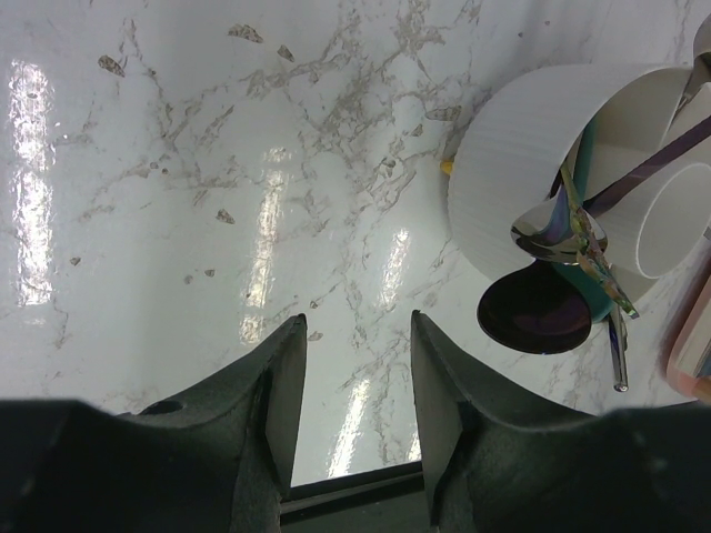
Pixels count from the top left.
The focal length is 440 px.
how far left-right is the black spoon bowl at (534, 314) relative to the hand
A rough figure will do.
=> It comes to 6cm right.
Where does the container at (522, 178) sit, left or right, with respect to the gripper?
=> Right, I think.
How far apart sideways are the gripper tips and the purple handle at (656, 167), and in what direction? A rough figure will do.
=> Should be 12cm right.
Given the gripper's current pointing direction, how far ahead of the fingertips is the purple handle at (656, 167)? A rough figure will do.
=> Roughly 6cm.
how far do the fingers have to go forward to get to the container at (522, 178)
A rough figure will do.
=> Looks like 9cm.
